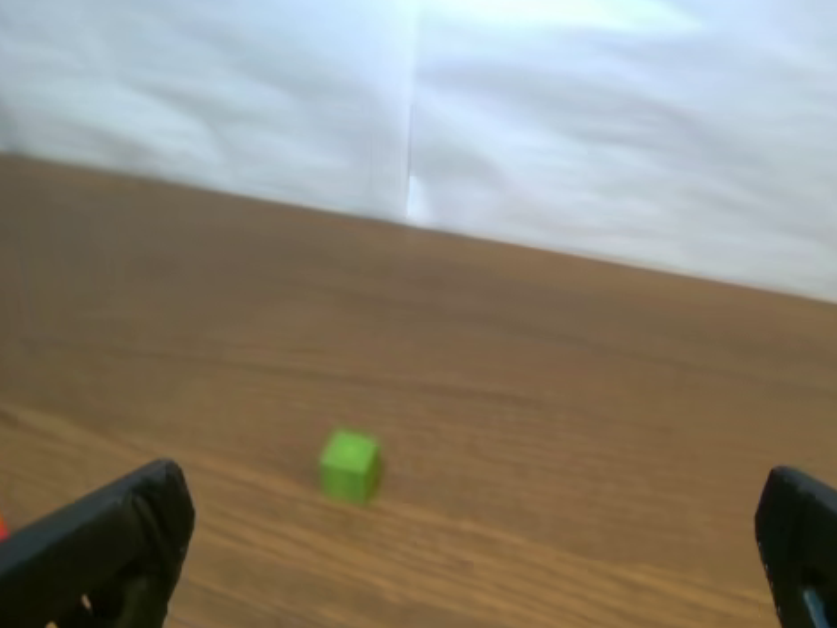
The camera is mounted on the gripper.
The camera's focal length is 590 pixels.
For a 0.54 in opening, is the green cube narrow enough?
no

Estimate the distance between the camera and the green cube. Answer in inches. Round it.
13 in

